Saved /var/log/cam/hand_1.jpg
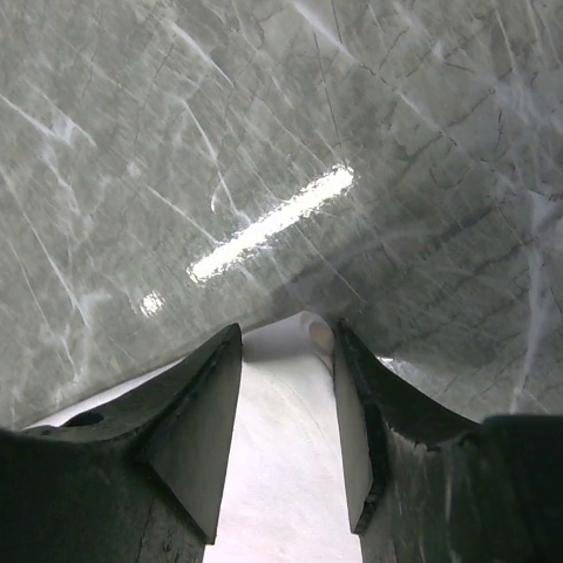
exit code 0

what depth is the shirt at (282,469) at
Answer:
183 mm
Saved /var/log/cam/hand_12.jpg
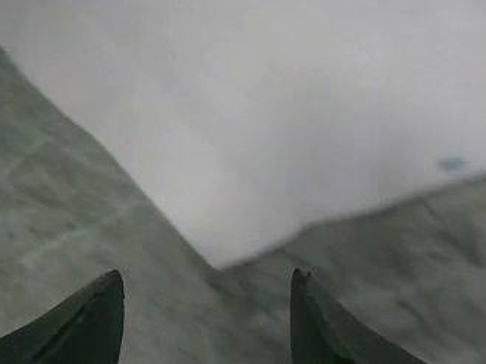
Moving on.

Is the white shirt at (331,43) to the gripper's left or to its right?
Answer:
Right
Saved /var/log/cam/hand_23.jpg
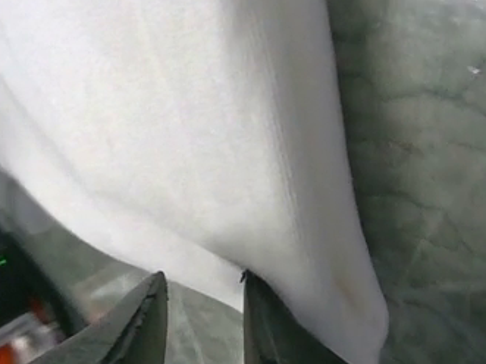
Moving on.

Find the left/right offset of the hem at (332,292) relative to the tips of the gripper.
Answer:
Right by 26 mm
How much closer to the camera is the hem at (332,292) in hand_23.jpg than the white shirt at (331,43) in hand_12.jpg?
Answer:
49 mm
